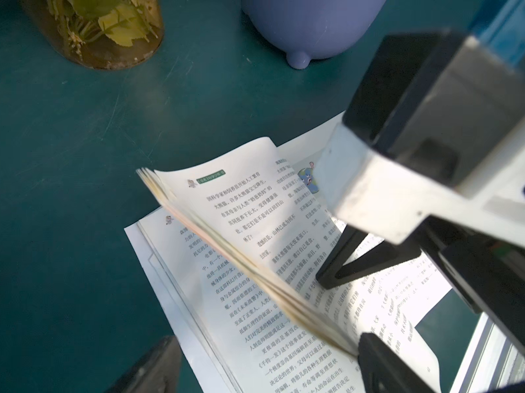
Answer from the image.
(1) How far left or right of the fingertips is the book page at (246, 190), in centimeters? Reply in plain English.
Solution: The side-to-side move that centers the gripper on the book page at (246, 190) is 2.8 centimeters left.
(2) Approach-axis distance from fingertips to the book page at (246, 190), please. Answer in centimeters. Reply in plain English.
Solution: Looking down the gripper's axis, the fingertips are behind the book page at (246, 190) by 16.7 centimeters.
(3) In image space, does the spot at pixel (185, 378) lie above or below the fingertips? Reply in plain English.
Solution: The spot at pixel (185, 378) appears below the fingertips in the photo.
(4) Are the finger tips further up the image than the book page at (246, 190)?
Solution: No.
